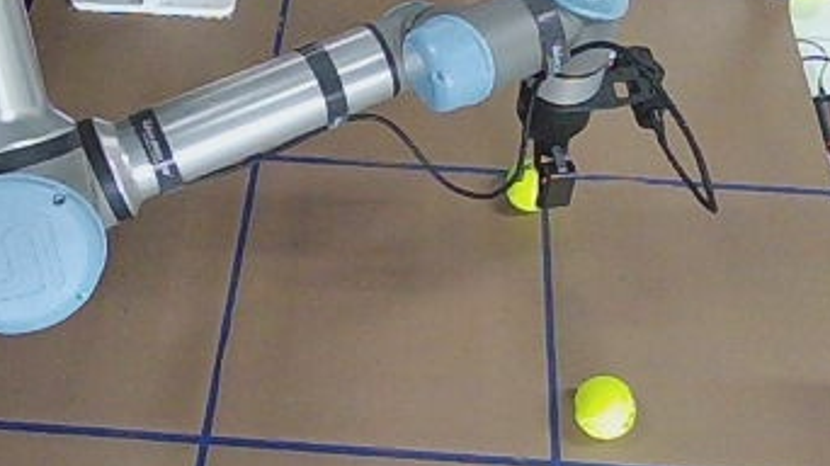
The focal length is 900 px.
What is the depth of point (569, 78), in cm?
80.2
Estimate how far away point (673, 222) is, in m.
1.194
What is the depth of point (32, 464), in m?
1.005
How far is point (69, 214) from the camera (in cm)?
60.3
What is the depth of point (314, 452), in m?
1.013
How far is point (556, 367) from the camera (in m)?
1.073
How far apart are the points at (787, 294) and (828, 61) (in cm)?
55.0
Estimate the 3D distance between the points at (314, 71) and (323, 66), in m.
0.010
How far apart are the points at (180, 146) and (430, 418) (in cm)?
45.9
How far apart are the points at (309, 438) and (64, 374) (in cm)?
30.4
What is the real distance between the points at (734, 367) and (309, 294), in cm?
52.2
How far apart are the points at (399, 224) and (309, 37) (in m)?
0.373
